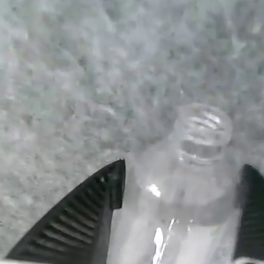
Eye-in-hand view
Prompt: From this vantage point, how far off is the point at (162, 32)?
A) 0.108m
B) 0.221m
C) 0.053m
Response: A)

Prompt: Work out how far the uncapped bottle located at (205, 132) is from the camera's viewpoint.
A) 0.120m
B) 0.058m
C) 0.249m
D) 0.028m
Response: A)

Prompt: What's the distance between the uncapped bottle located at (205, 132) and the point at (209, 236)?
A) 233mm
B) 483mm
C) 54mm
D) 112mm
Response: C)

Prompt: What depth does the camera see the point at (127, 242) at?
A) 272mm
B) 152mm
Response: B)

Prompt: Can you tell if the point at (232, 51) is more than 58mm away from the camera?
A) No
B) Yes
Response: B)

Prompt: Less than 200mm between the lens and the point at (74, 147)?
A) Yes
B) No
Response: A)

